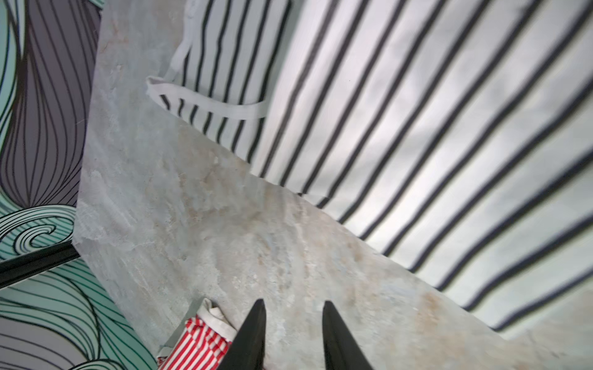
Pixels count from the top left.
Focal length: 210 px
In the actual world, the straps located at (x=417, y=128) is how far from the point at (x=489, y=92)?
The distance of the straps located at (x=417, y=128) from the point at (x=489, y=92) is about 3.7 centimetres.
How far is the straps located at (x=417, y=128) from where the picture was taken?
From where the picture was taken, the straps located at (x=417, y=128) is about 13.3 centimetres away.
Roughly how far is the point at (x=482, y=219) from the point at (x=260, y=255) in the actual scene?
The point at (x=482, y=219) and the point at (x=260, y=255) are 18.0 centimetres apart.
